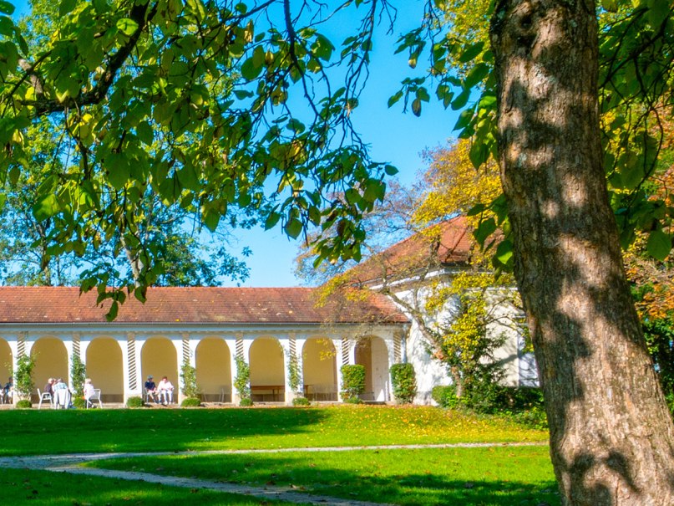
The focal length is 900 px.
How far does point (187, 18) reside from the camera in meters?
6.13

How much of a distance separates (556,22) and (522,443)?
649 inches

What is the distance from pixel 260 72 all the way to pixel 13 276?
136 ft

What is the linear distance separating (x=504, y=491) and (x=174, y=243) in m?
29.9

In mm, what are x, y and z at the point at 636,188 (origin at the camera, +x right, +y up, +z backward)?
(1586, 341, -4868)

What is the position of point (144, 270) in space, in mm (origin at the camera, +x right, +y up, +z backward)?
(-1302, -119, -6014)

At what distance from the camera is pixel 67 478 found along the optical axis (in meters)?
11.2

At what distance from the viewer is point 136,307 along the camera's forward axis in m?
34.0

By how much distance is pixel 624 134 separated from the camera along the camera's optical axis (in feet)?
18.5

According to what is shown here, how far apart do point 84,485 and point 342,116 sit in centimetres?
614

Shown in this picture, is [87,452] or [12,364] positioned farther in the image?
[12,364]

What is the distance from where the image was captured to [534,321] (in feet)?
10.6

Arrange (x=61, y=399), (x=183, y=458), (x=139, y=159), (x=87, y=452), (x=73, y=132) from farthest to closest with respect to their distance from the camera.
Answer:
1. (x=61, y=399)
2. (x=87, y=452)
3. (x=183, y=458)
4. (x=73, y=132)
5. (x=139, y=159)

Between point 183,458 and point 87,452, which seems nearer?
point 183,458

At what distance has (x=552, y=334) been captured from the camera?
3153 millimetres

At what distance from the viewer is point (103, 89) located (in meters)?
5.26

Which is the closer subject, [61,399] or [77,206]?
[77,206]

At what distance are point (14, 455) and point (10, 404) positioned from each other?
16917 millimetres

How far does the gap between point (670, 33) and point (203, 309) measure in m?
29.6

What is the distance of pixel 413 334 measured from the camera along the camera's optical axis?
34.2 metres

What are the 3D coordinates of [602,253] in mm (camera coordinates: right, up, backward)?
(916, 0, -3167)

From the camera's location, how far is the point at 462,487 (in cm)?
1058

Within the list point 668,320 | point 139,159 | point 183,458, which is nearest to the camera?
point 139,159
